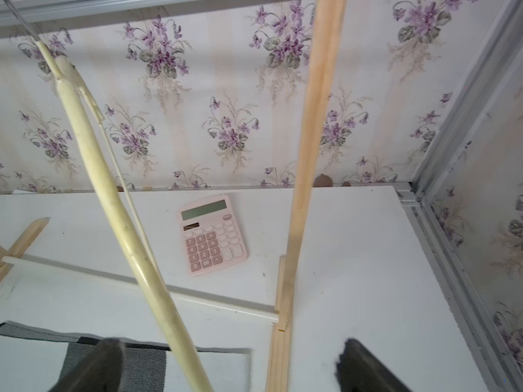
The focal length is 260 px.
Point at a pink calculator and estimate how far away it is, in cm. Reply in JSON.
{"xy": [212, 237], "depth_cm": 53.1}
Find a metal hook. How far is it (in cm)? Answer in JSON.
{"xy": [24, 21], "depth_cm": 37.6}
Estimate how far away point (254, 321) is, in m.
0.437
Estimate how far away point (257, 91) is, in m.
0.515
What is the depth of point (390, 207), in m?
0.555
